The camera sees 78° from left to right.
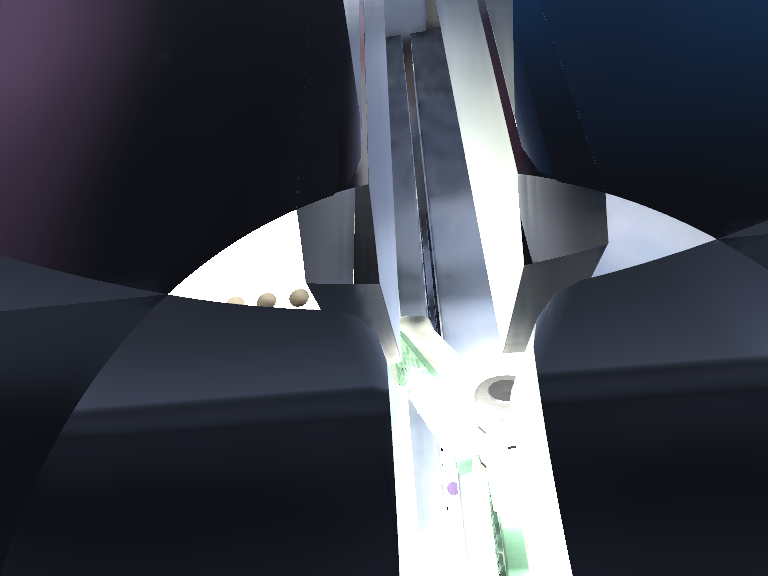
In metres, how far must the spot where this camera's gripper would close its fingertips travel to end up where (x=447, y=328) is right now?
0.07

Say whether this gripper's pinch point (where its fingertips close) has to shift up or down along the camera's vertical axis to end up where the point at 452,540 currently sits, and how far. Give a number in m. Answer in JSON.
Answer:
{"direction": "down", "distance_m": 0.242}

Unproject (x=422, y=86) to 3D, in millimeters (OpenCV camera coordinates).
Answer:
(24, -128, 299)

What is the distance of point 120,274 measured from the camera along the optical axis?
0.02m

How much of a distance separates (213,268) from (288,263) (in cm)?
3.2

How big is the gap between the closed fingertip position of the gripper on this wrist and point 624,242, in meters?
0.14

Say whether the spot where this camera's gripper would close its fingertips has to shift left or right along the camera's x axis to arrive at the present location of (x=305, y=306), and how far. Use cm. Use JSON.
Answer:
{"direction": "left", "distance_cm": 3.5}

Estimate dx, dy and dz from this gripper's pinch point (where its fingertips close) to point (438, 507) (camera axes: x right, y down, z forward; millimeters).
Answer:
(19, 60, 25)

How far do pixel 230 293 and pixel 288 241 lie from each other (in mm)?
42

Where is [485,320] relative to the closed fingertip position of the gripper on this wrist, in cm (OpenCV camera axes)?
(4.5, -1.0, 6.0)

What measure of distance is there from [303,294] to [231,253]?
36 mm

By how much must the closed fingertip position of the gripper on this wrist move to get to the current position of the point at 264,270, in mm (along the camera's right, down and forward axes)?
(-54, -32, 49)

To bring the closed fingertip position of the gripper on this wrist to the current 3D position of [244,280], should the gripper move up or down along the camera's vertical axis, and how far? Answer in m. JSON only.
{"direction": "up", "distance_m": 0.028}

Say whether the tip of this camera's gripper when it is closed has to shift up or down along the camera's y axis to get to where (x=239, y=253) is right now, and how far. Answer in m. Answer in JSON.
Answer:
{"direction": "up", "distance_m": 0.039}

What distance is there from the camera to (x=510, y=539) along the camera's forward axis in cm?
7.8

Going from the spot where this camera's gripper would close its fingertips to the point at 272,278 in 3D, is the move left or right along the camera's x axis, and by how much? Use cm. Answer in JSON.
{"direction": "left", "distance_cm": 5.2}

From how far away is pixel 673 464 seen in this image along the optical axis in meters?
0.03

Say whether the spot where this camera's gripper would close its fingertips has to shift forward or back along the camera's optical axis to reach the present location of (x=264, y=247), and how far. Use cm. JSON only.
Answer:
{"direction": "forward", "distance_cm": 3.4}

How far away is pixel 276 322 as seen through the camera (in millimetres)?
21

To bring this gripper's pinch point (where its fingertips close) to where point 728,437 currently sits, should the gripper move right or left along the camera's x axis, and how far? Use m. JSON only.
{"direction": "right", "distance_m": 0.018}
